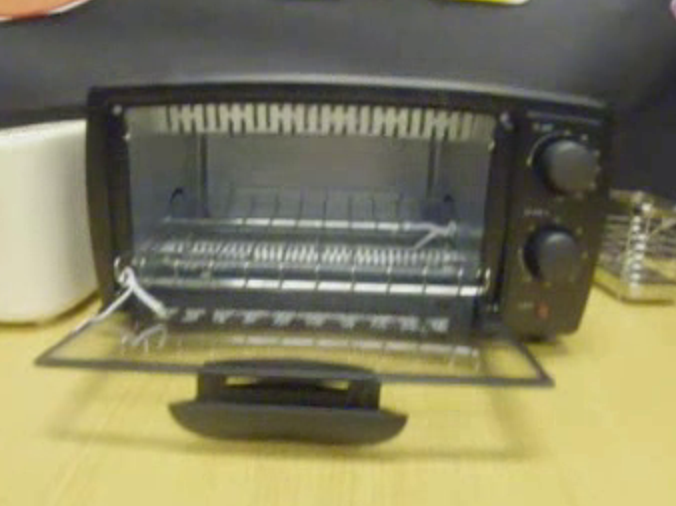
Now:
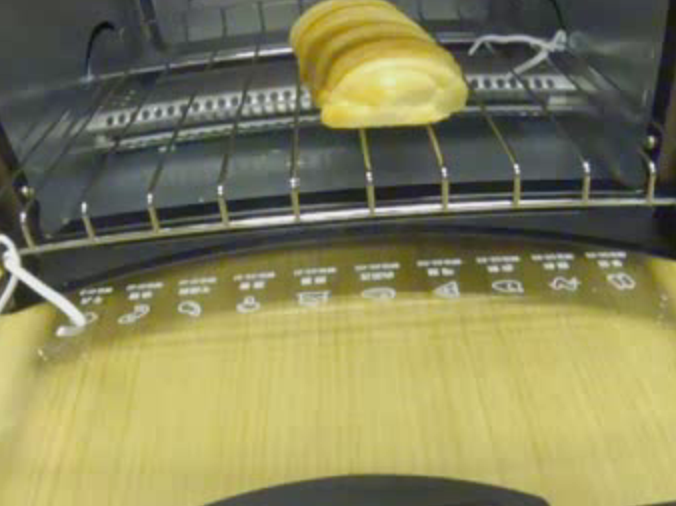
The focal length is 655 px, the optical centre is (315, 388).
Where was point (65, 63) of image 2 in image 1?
[158, 206]
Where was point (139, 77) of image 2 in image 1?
[196, 225]
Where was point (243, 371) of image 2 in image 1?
hidden
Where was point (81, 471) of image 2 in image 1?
[133, 404]
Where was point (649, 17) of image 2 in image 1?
[481, 203]
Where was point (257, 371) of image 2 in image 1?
hidden
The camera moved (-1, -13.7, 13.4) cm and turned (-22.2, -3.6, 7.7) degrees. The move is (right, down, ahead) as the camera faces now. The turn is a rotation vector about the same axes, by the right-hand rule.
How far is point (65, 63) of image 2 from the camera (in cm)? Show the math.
In image 1: (158, 206)
Lens distortion: too large to triangulate
Depth ~ 23.4 cm
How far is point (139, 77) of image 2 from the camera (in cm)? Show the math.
In image 1: (196, 225)
Lens distortion: too large to triangulate
Depth ~ 29.3 cm
